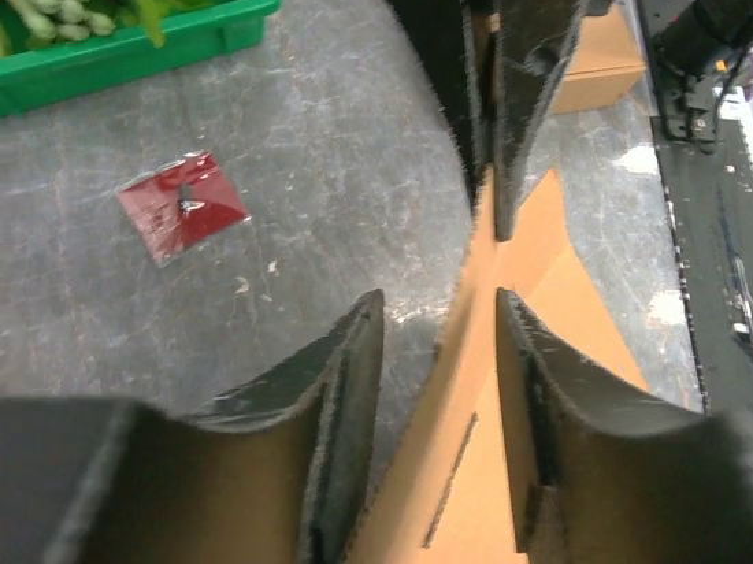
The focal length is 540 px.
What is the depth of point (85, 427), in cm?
3.3
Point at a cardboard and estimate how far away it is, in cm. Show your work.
Pixel: (607, 65)
Endpoints: (591, 108), (623, 18)
Span in pixels = √((623 − 591)² + (108 − 18)²) = 96 px
Physical span ≈ 8.3 cm
Distance from the camera = focal length × physical span / span in pixels = 540 × 8.3 / 96 = 46.7 cm
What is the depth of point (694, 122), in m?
0.535
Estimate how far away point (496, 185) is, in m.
0.176
